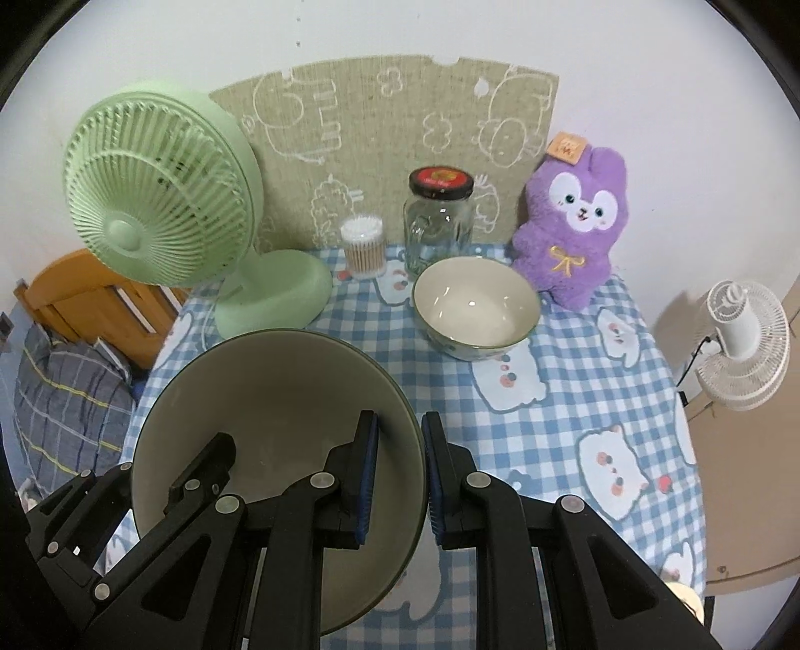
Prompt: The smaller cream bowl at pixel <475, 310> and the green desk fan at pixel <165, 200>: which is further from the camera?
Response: the smaller cream bowl

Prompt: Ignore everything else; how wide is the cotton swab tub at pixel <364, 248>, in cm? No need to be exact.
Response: 5 centimetres

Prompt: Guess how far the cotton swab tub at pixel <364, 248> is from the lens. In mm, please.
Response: 363 millimetres

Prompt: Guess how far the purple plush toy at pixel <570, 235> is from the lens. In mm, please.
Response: 302 millimetres

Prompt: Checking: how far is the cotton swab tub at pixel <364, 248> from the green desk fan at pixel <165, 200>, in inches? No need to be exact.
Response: 10 inches

